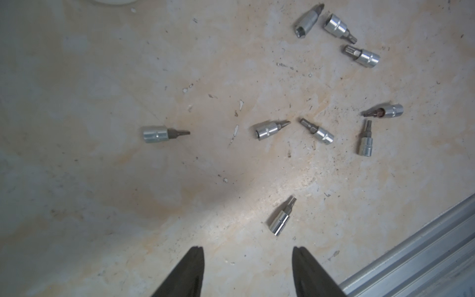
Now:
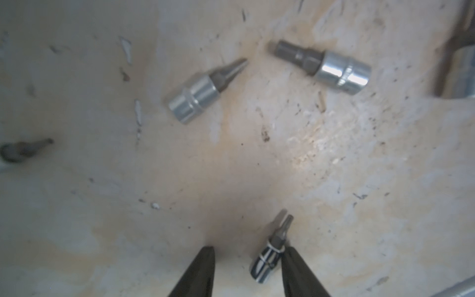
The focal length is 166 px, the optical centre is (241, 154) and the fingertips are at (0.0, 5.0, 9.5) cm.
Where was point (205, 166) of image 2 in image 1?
[258, 163]
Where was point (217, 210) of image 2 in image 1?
[258, 189]
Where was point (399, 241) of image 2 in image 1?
[344, 226]
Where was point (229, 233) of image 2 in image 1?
[260, 205]
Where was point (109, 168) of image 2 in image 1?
[209, 153]
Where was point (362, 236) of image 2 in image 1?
[327, 220]
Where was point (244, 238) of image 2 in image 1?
[267, 210]
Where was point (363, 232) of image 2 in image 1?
[328, 217]
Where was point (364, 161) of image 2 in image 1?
[329, 176]
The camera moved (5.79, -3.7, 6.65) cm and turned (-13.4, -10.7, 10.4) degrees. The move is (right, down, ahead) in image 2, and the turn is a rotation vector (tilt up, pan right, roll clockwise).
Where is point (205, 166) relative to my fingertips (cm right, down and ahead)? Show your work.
Same point in image 1: (258, 163)
Lens distortion: small
With the camera's turn undone = (258, 163) rotated by (13.4, 10.7, -10.4) degrees = (289, 117)
Disparity in x = 289 − 205 = 84 px
Pixels from centre = 289 − 241 = 48 px
Depth = (focal length × move right − pixels from centre × move ahead) / disparity = (166 × 5.79 − 48 × 6.65) / 84 = (961.14 − 319.2) / 84 = 641.94 / 84 = 7.6 cm
Right of the camera = (x − centre x) × depth / focal length = (205 − 241) × 7.6 / 166 = -1.6 cm
Down from the camera = (y − centre y) × depth / focal length = (166 − 154) × 7.6 / 166 = 0.5 cm
Offset = (right, down, depth) − fingertips = (-1.6, 0.5, 7.6) − (0.0, 5.0, 9.5) = (-1.6, -4.5, -1.9) cm
Would the fingertips close on that exact spot? no
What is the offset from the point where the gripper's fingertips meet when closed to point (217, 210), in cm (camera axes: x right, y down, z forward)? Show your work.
Same point in image 1: (258, 189)
Lens distortion: small
With the camera's turn undone = (258, 189) rotated by (13.4, 10.7, -10.4) degrees = (292, 144)
Disparity in x = 292 − 217 = 75 px
Pixels from centre = 292 − 241 = 51 px
Depth = (focal length × move right − pixels from centre × move ahead) / disparity = (166 × 5.79 − 51 × 6.65) / 75 = (961.14 − 339.15) / 75 = 621.99 / 75 = 8.3 cm
Right of the camera ≈ -1.2 cm
Down from the camera ≈ 2.6 cm
Offset = (right, down, depth) − fingertips = (-1.2, 2.6, 8.3) − (0.0, 5.0, 9.5) = (-1.2, -2.4, -1.2) cm
Would the fingertips close on that exact spot? no
